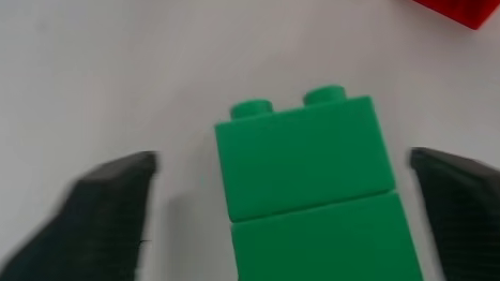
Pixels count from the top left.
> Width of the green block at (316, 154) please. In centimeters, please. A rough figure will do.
2
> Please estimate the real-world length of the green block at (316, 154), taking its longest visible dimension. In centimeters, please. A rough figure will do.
3
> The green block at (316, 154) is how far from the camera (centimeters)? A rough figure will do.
9
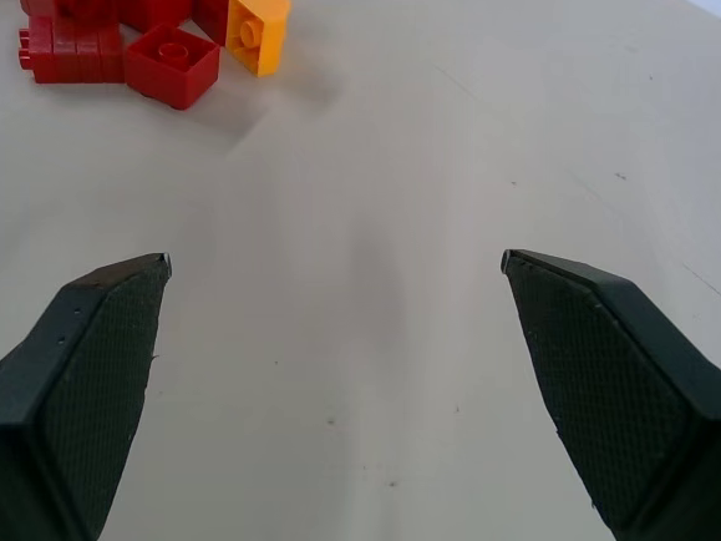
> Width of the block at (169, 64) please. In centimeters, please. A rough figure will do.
4
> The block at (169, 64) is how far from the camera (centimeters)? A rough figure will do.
21
